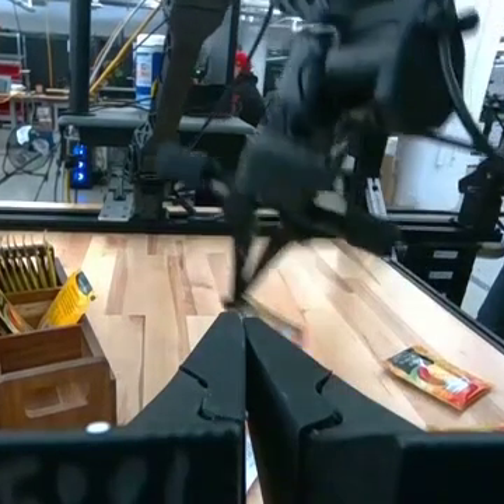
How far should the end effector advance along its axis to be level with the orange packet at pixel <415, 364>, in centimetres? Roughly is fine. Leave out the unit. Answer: 32
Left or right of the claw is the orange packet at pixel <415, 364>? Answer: right
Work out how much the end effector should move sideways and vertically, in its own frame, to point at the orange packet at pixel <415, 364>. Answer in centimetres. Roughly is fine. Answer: right: 22, then down: 22
